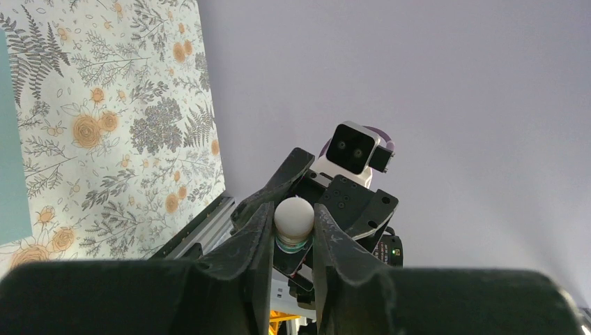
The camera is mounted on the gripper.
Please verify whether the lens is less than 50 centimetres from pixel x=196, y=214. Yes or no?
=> No
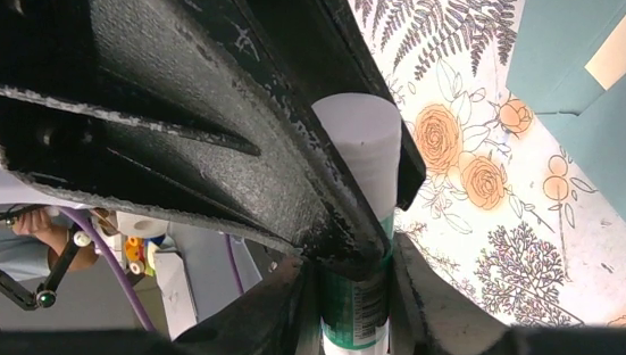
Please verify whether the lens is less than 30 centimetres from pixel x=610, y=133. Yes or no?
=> Yes
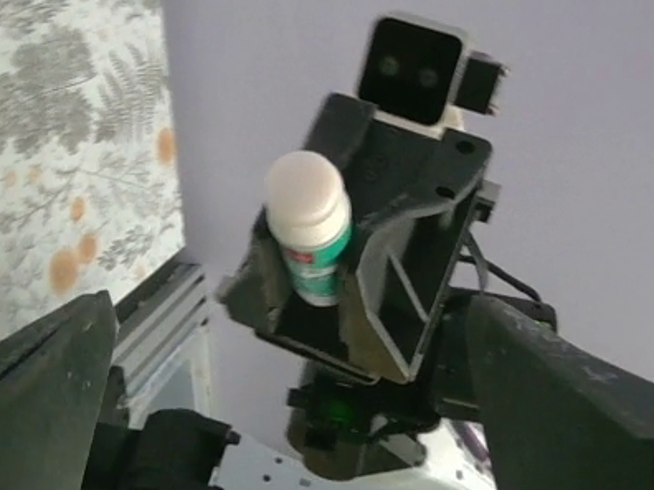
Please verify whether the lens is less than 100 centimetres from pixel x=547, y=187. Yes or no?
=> Yes
